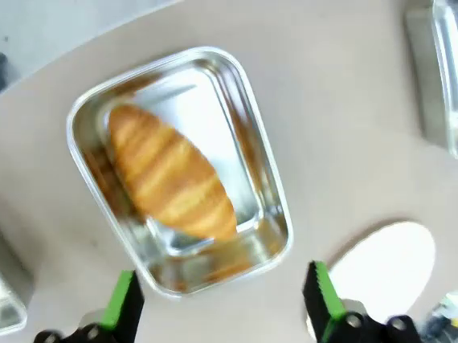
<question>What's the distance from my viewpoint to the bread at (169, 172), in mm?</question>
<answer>roughly 213 millimetres</answer>
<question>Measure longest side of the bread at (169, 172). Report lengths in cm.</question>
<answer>roughly 12.9 centimetres</answer>
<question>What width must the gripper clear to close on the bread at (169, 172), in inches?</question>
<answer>roughly 2.6 inches</answer>
